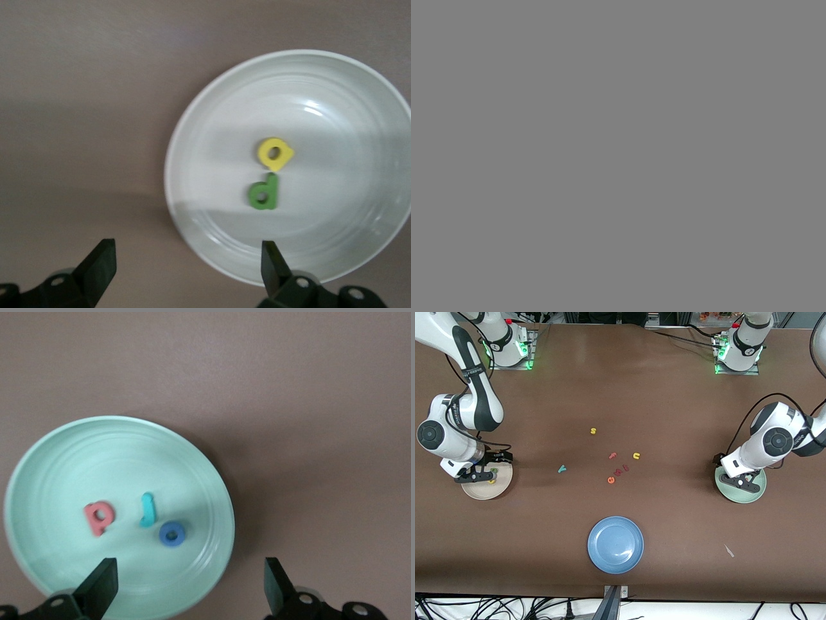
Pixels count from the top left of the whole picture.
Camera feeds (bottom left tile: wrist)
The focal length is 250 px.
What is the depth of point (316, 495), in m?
0.239
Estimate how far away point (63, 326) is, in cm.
20.2
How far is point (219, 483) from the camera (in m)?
0.208
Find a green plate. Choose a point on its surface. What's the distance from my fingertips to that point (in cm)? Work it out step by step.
Where the fingertips would meet: at (191, 562), depth ≈ 16.4 cm
Green plate: at (51, 460), depth ≈ 21.1 cm
Forward = object depth - fingertip depth = 21.1 - 16.4 = 4.7 cm
Right of the fingertips ≈ -12.3 cm
Down from the fingertips ≈ -6.9 cm
Distance = √(forward² + right² + down²) = √(4.7² + (-12.3)² + (-6.9)²) = 14.9 cm
